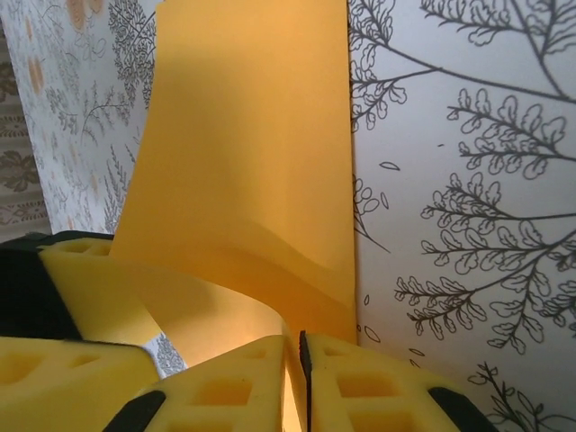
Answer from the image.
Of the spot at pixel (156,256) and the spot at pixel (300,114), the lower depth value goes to the spot at pixel (300,114).
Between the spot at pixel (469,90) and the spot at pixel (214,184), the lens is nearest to the spot at pixel (469,90).
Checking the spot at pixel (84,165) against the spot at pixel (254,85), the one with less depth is the spot at pixel (254,85).
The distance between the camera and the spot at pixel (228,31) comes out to 10.3 cm.
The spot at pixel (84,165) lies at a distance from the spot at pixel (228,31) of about 24.3 cm.
